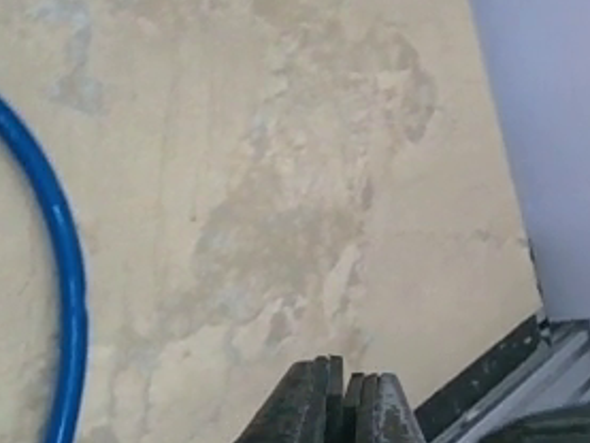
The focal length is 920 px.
How far off is the point at (542,326) from whoever took this picture? Tell me briefly.
Estimated at 744 millimeters.
I want to know how far the point at (320,58) is from the camera. Tell me briefly.
I'd say 564 millimeters.
distance from camera to the point at (588,322)? Tell me briefly.
754 millimeters or so.
Estimate the distance between the camera and the point at (495,145). Tell me briefly.
697 millimeters or so.
